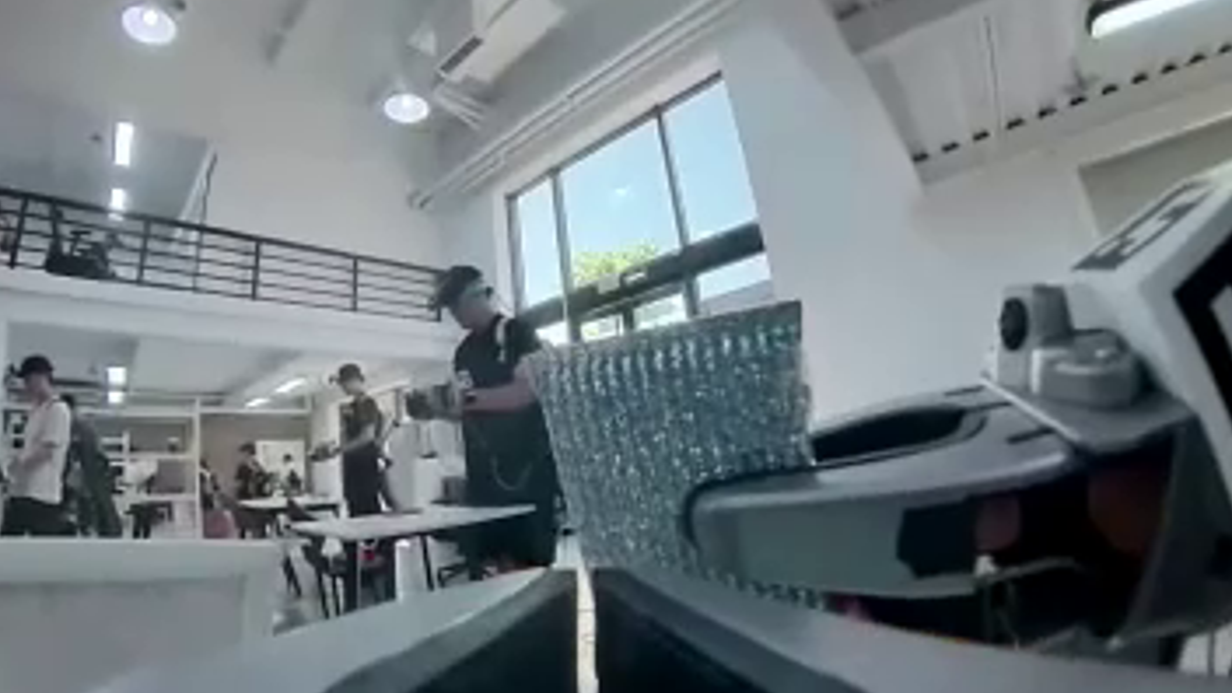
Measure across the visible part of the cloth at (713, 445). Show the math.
Real span: about 7.7 cm
Endpoints: (561, 476), (808, 426)
Apparent span = sqrt((808 - 561)^2 + (476 - 426)^2) = 252 px
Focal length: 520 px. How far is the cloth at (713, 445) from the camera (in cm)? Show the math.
Distance = focal length * real span / apparent span = 520 * 7.7 / 252 = 15.9 cm
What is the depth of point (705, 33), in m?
4.53
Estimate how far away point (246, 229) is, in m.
5.33
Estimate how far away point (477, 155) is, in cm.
627.0
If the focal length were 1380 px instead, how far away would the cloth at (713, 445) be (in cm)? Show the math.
Distance = focal length * real span / apparent span = 1380 * 7.7 / 252 = 42.2 cm
